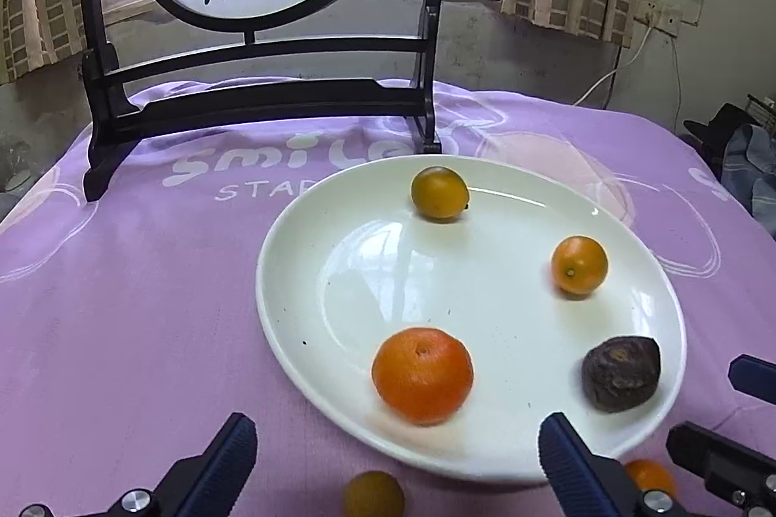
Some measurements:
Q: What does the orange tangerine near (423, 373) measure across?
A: around 1.7 inches
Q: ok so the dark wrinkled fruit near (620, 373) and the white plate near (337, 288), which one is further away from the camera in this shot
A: the white plate
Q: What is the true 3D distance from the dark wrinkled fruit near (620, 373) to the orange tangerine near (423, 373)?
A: around 4.0 inches
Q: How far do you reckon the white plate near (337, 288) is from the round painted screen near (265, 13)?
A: around 10.6 inches
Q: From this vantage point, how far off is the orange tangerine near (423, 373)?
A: around 6.4 inches
